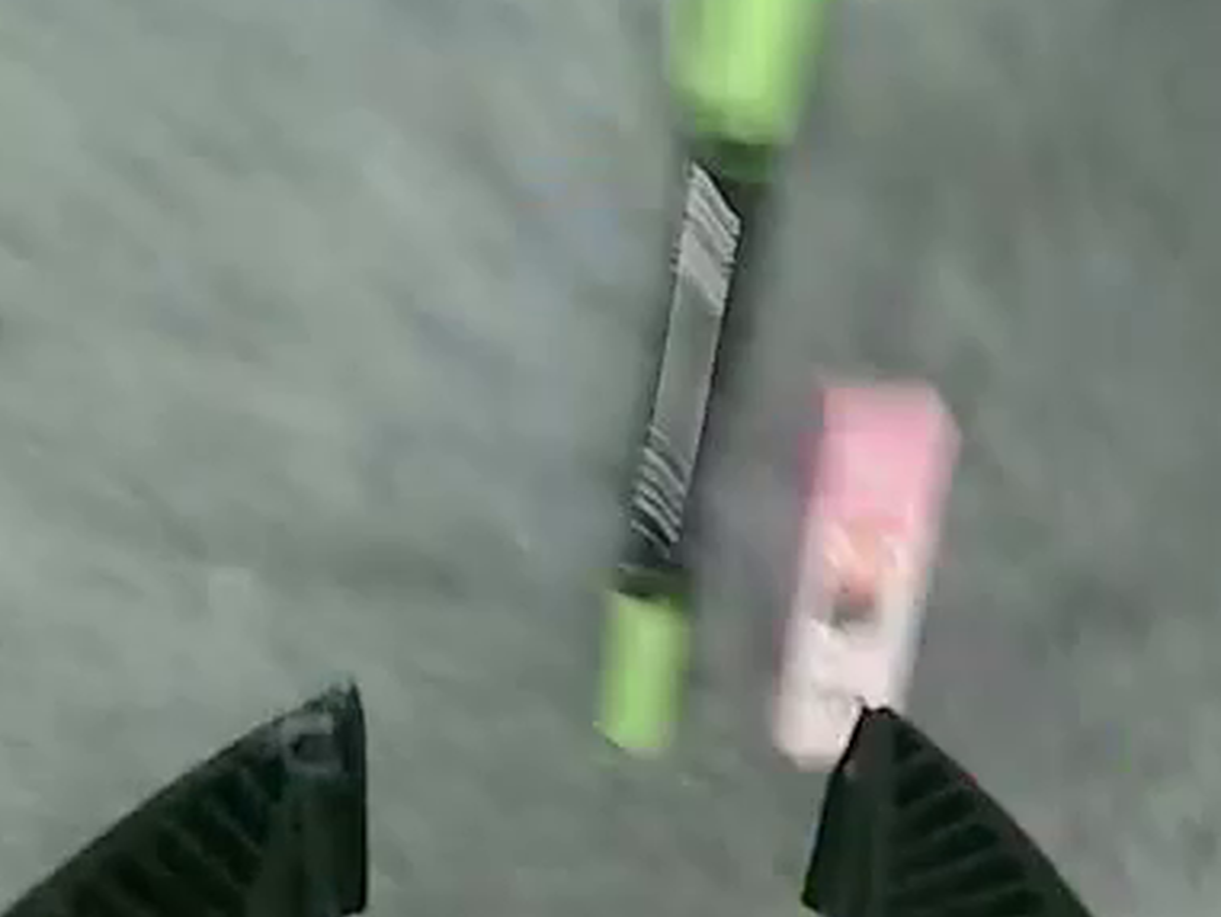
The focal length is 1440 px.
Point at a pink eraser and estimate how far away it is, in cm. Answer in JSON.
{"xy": [857, 562], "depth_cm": 21.5}
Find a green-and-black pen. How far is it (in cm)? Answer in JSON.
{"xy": [684, 357], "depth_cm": 21.9}
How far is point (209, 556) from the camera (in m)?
0.23
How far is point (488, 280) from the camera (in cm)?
21.5
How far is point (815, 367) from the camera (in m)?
0.22
